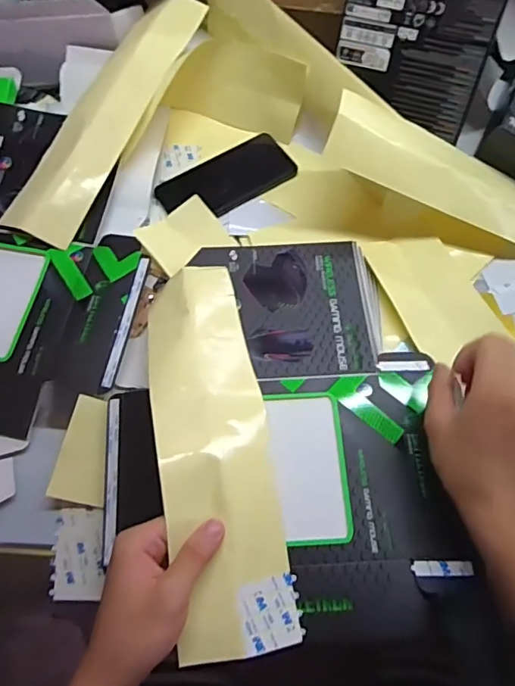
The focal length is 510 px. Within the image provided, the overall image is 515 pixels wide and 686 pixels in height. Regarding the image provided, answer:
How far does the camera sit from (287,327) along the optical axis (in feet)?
1.628

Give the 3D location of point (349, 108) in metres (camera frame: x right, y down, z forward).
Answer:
(0.092, -0.236, 0.517)

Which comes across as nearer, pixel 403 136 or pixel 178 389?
pixel 178 389

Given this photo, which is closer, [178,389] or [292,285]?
[178,389]

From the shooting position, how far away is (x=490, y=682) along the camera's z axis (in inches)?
13.62

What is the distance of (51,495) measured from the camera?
17.91 inches

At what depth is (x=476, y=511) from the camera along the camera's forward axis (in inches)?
14.34

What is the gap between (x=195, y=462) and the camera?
393 mm

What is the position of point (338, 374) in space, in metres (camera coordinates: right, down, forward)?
(0.074, 0.029, 0.470)

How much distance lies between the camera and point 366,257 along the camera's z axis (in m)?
0.554

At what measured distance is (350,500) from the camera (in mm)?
418

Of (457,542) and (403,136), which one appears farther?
(403,136)

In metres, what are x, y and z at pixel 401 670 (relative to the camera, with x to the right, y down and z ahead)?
(0.186, 0.422, 0.663)

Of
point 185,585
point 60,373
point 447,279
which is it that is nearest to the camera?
point 185,585

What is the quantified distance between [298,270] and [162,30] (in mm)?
341

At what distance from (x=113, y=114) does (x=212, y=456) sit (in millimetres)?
409

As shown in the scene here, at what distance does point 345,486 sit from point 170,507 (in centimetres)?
14.4

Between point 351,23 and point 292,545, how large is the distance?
52.7cm

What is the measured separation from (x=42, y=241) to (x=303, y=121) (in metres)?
0.336

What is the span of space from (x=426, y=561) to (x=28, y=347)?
40.6 centimetres

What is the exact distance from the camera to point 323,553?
1.313 feet

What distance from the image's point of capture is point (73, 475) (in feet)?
1.512

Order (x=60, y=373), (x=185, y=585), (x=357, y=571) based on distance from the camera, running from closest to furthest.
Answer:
1. (x=185, y=585)
2. (x=357, y=571)
3. (x=60, y=373)
